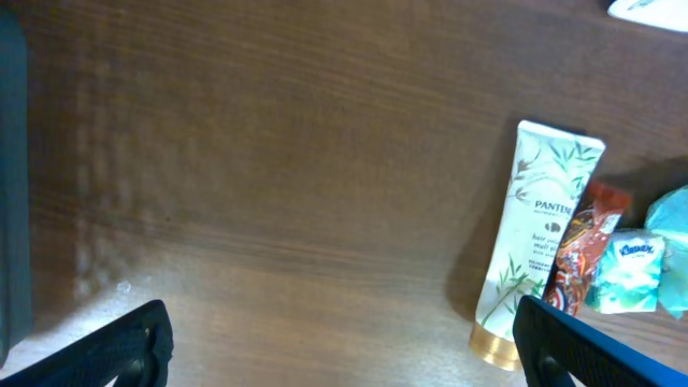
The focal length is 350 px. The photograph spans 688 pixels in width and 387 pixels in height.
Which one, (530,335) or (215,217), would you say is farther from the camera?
(215,217)

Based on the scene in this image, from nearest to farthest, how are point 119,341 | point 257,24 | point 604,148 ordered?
point 119,341
point 257,24
point 604,148

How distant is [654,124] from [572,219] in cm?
11.8

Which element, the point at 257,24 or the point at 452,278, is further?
the point at 452,278

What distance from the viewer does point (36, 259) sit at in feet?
1.10

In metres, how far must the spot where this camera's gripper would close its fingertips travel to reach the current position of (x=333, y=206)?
0.23

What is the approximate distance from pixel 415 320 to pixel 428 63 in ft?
0.81

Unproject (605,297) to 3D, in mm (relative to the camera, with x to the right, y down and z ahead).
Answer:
(239, 94, 317)

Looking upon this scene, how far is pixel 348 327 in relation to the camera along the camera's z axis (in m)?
0.35

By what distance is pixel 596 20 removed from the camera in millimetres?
294

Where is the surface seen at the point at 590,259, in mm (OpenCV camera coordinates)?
(217, 58, 306)

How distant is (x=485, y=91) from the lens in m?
0.31

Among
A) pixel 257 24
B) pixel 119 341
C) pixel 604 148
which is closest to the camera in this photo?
pixel 119 341

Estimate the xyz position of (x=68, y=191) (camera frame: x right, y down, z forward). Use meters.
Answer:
(-0.259, -0.002, 0.322)

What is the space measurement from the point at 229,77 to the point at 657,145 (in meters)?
0.39

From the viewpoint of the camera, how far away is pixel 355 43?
29.7 cm

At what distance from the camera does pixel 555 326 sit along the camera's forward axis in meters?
0.08

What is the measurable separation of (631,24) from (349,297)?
34.7 cm

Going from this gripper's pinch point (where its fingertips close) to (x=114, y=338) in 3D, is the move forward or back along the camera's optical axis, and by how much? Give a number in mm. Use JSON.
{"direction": "back", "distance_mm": 21}

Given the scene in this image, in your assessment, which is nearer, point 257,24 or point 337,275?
point 257,24

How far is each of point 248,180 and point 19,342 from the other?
289 millimetres

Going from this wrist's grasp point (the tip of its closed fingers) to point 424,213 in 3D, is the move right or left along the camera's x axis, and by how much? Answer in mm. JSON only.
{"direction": "right", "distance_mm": 75}

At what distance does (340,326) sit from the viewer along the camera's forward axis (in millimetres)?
352

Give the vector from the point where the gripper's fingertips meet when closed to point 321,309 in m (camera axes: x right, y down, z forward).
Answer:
(-0.023, 0.081, 0.253)

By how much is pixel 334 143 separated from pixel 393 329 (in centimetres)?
19.6

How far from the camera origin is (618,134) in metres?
0.31

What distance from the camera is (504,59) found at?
11.82 inches
